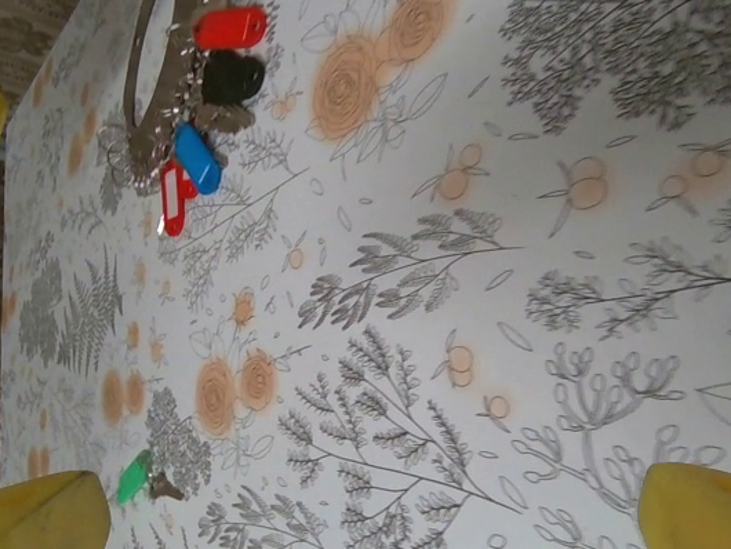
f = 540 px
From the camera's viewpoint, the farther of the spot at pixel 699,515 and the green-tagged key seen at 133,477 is the green-tagged key seen at 133,477.
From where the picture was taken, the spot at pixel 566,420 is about six inches away.
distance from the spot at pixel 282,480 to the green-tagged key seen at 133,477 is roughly six inches
